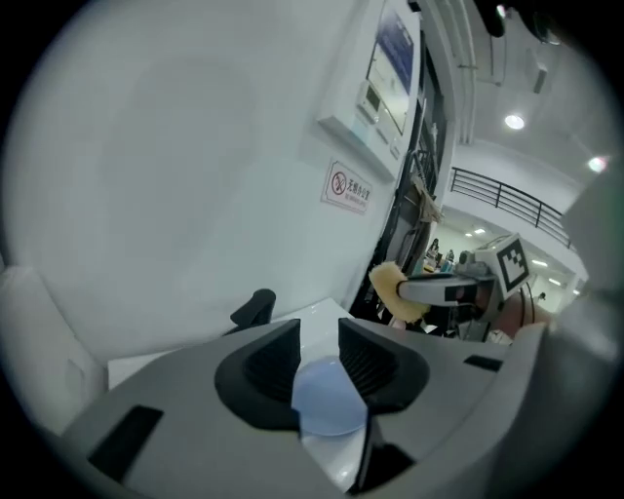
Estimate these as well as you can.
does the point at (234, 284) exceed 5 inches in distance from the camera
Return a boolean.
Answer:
True
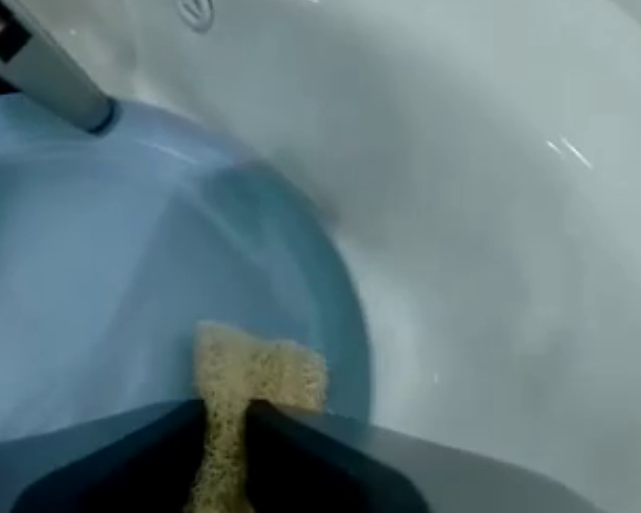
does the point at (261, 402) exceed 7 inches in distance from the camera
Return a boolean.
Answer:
False
